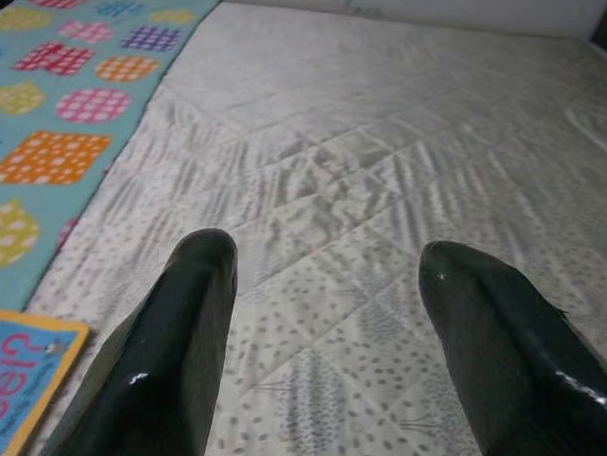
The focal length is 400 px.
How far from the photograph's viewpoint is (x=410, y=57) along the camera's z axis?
1075 mm

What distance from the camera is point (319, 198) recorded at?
60.9cm

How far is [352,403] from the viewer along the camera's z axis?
15.20 inches

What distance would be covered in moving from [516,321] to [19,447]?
413mm

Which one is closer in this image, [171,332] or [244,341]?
[171,332]

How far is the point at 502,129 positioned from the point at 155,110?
70.5 centimetres

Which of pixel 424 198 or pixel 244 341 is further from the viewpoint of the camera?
pixel 424 198

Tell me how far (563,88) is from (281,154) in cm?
82.2

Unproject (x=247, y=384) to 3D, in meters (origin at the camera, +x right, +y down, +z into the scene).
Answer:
(-0.056, 0.156, 0.392)

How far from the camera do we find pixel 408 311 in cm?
47.0

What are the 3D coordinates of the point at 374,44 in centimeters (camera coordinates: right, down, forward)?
(20.1, -51.6, 111.6)

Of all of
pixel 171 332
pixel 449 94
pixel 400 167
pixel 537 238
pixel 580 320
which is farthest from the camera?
pixel 449 94

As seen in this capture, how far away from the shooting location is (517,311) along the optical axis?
6.7 centimetres

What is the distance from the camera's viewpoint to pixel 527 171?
721 millimetres

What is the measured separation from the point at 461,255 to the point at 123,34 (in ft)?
3.683

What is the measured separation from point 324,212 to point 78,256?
1.083 feet

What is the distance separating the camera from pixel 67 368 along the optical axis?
0.380 m

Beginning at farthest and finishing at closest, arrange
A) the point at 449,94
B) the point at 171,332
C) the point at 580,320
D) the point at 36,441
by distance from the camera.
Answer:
the point at 449,94, the point at 580,320, the point at 36,441, the point at 171,332

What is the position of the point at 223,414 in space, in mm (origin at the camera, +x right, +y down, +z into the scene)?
(-75, 175, 369)

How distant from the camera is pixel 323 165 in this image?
2.203ft

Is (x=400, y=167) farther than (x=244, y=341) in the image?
Yes

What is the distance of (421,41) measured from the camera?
1.176 meters

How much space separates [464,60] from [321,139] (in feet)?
2.066
